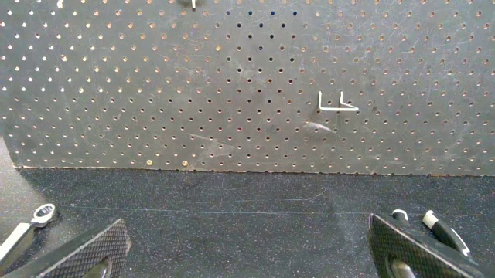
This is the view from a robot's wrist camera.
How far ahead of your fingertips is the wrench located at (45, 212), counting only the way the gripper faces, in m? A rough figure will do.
0.14 m
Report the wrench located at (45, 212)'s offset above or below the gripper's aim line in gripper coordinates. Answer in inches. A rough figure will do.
Down 5 in
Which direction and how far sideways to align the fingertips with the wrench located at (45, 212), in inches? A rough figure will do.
Left 10 in
